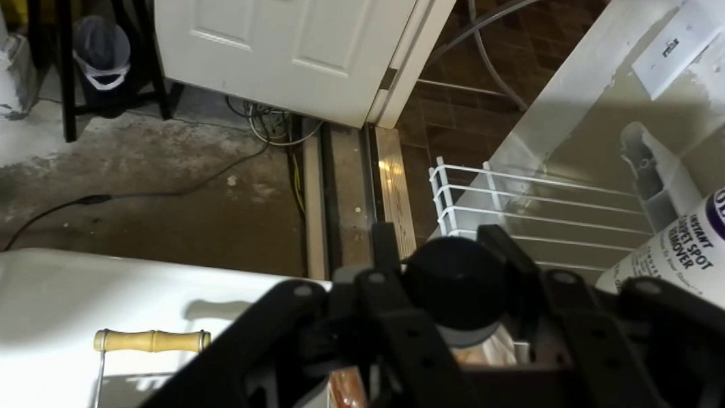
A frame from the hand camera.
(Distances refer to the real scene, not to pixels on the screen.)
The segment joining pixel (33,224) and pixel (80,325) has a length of 1.12 m.
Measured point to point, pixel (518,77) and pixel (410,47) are 0.83 m apart.
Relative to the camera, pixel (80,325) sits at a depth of 0.59 m.
